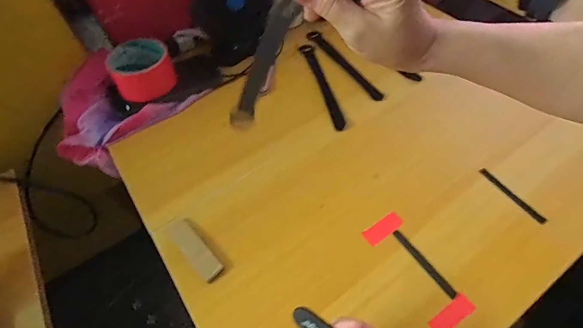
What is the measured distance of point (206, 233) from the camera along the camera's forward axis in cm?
38.5

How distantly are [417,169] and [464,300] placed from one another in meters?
0.161

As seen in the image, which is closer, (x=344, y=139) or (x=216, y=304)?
(x=216, y=304)

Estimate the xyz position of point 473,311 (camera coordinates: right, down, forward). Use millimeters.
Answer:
(175, 142, 324)

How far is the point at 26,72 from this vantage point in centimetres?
58.5

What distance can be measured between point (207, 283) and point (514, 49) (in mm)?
350

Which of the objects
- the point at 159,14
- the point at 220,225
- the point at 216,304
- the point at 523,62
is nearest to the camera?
the point at 523,62

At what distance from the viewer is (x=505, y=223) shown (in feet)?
1.242

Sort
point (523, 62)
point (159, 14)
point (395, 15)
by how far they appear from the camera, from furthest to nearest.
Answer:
point (159, 14) > point (523, 62) > point (395, 15)

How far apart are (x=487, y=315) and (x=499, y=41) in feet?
0.820

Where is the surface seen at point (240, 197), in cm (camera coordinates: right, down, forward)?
(-6.3, 4.1, 41.5)

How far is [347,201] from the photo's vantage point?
1.355ft

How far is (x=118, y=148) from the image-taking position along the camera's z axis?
18.38 inches

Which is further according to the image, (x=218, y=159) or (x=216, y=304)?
(x=218, y=159)

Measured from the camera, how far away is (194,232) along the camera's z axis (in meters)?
0.385

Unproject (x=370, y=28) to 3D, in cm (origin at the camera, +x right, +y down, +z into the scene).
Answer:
(5.7, -9.7, 24.2)

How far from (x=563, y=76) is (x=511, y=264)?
0.645 feet

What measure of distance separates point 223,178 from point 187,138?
0.084 meters

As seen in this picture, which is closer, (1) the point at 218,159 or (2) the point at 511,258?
(2) the point at 511,258

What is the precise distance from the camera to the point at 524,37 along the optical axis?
0.259 m

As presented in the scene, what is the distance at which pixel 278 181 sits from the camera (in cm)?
42.6

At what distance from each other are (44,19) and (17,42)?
0.059 metres

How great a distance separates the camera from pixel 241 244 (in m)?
0.384
